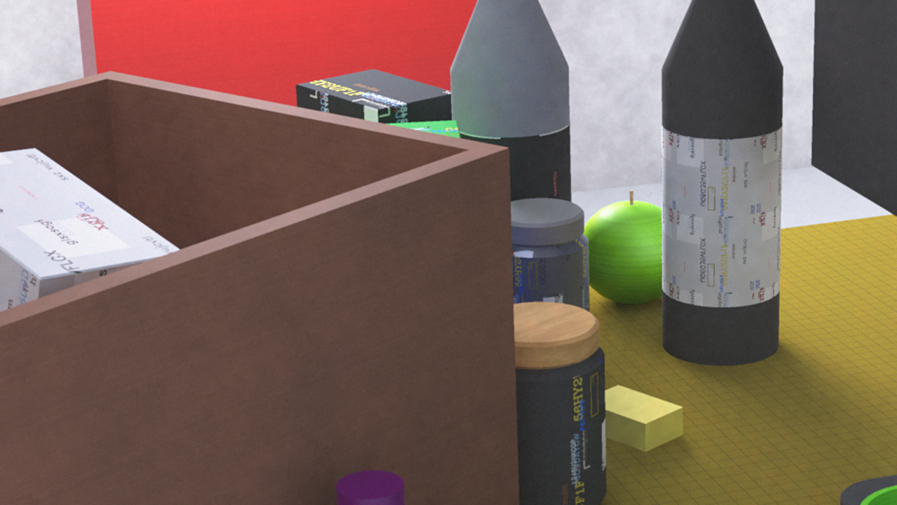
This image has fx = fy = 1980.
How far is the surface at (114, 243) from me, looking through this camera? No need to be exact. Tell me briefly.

It's about 839 millimetres away.

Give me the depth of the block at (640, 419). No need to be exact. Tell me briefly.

That's 1149 millimetres.

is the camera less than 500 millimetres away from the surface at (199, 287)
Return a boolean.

false

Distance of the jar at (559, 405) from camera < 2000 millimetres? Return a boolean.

true

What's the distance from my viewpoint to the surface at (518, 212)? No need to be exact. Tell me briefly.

The camera is 1200 millimetres from the surface at (518, 212).

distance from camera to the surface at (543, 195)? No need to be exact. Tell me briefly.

It's about 1261 millimetres away.

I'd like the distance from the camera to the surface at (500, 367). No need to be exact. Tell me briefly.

986 millimetres.

